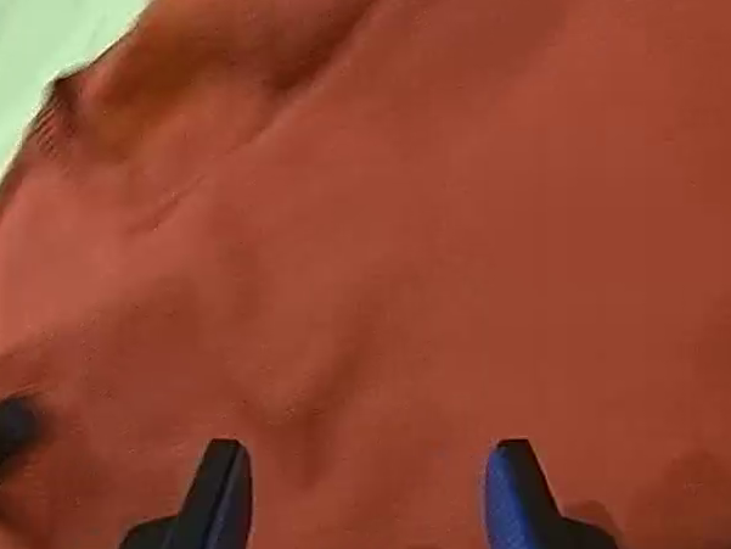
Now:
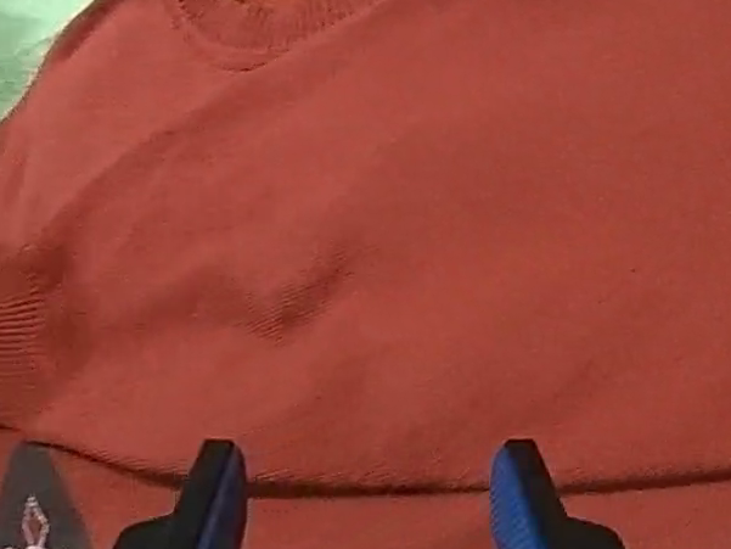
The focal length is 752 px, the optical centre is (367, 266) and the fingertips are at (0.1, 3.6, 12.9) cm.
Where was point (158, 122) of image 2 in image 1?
[75, 287]
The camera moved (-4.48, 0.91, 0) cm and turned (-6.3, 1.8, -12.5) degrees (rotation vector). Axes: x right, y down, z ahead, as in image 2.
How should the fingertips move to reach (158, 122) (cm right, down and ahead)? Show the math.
In image 1: (75, 287)
Lens distortion: too large to triangulate
Depth by eye ≈ 30.5 cm
Right of the camera ≈ -8.8 cm
Down from the camera ≈ -6.1 cm
From the fingertips = (right, down, depth) - fingertips = (-8.8, -6.1, 30.5) - (0.1, 3.6, 12.9) = (-8.9, -9.7, 17.6) cm
Would the fingertips close on that exact spot? no
